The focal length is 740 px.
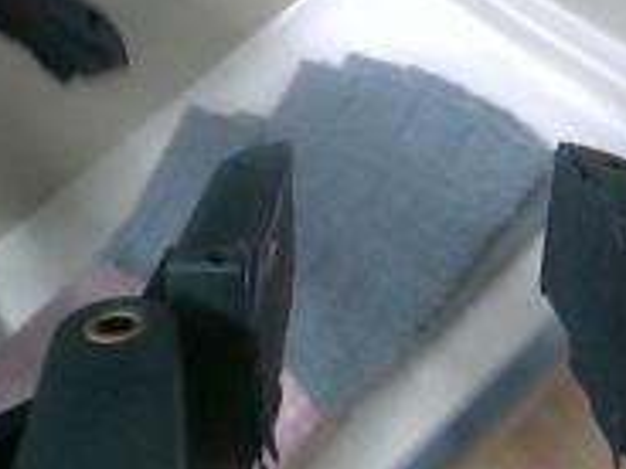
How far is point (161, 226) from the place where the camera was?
0.229 meters

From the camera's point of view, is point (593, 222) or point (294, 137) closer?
point (593, 222)

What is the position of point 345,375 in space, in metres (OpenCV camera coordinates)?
(0.009, 0.037, 0.200)

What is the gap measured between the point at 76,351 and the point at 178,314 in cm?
1.1

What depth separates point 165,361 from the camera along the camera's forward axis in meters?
0.067

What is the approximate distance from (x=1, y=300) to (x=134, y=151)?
2.77 inches

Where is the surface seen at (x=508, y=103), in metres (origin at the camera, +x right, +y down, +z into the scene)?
(0.068, -0.045, 0.249)

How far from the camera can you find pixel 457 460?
127 mm

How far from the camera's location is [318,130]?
242mm

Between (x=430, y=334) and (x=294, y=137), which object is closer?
(x=430, y=334)

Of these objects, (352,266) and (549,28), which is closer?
(352,266)

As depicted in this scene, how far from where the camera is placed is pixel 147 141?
0.283 metres

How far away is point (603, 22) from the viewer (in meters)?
0.244

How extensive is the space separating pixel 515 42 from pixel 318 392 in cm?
14.6

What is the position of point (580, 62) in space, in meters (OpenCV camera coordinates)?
(0.093, -0.060, 0.249)

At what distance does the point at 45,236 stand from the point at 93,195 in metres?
0.022

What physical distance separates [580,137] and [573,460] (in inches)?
3.98

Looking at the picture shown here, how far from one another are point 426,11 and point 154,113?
0.369 ft

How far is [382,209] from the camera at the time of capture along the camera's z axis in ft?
0.725

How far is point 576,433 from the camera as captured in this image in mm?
202

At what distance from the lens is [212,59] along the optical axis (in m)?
0.289

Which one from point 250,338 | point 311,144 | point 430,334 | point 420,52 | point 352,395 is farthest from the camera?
point 420,52

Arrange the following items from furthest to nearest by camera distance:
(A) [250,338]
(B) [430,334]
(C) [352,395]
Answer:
1. (B) [430,334]
2. (C) [352,395]
3. (A) [250,338]
